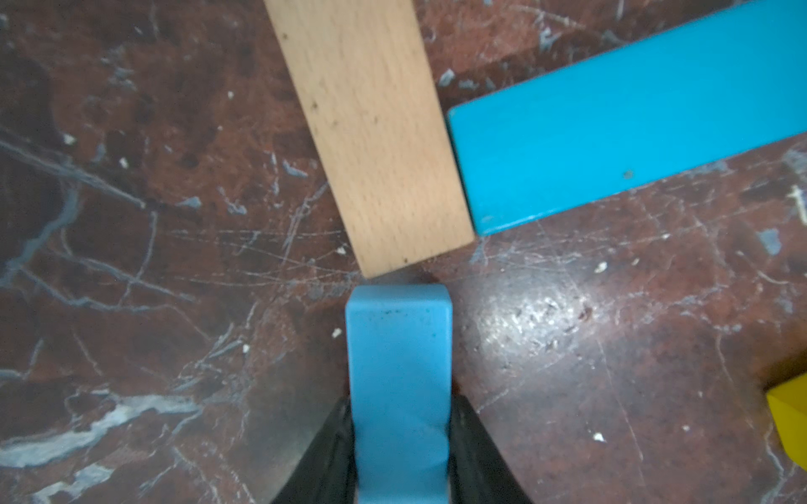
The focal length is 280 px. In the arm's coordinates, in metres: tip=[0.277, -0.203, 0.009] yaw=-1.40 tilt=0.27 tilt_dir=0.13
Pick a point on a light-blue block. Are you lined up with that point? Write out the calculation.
Light-blue block: pixel (396, 371)
Going straight down, the gripper lands at: (401, 410)
Gap right in the image ≈ -0.001 m
Gap up in the image ≈ 0.022 m
Image right, in the arm's axes = (cos(yaw), sin(yaw)) = (cos(-1.40), sin(-1.40)) = (0.170, -0.985)
Image up, in the arm's axes = (-sin(yaw), cos(yaw)) = (0.985, 0.170)
Move = gap right * image right + gap up * image up = -0.001 * (0.170, -0.985) + 0.022 * (0.985, 0.170) = (0.021, 0.005) m
New position = tip + move = (0.277, -0.203) + (0.021, 0.005) = (0.298, -0.198) m
Distance to move = sqrt(0.021^2 + 0.005^2) = 0.022 m
Lined up (within 0.02 m)? 0.022 >= 0.02, so no
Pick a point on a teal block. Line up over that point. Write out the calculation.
Teal block: pixel (610, 117)
Going straight down, the gripper lands at: (401, 410)
Gap right in the image ≈ 0.048 m
Gap up in the image ≈ 0.083 m
Image right, in the arm's axes = (cos(yaw), sin(yaw)) = (cos(-1.40), sin(-1.40)) = (0.170, -0.985)
Image up, in the arm's axes = (-sin(yaw), cos(yaw)) = (0.985, 0.170)
Move = gap right * image right + gap up * image up = 0.048 * (0.170, -0.985) + 0.083 * (0.985, 0.170) = (0.090, -0.033) m
New position = tip + move = (0.277, -0.203) + (0.090, -0.033) = (0.367, -0.236) m
Distance to move = sqrt(0.090^2 + (-0.033)^2) = 0.096 m
Lined up before the move (within 0.02 m)? 0.096 >= 0.02, so no
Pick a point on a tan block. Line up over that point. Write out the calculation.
Tan block: pixel (375, 130)
Going straight down, the gripper lands at: (401, 410)
Gap right in the image ≈ -0.005 m
Gap up in the image ≈ 0.080 m
Image right, in the arm's axes = (cos(yaw), sin(yaw)) = (cos(-1.40), sin(-1.40)) = (0.170, -0.985)
Image up, in the arm's axes = (-sin(yaw), cos(yaw)) = (0.985, 0.170)
Move = gap right * image right + gap up * image up = -0.005 * (0.170, -0.985) + 0.080 * (0.985, 0.170) = (0.078, 0.019) m
New position = tip + move = (0.277, -0.203) + (0.078, 0.019) = (0.355, -0.184) m
Distance to move = sqrt(0.078^2 + 0.019^2) = 0.080 m
Lined up before the move (within 0.02 m)? 0.080 >= 0.02, so no
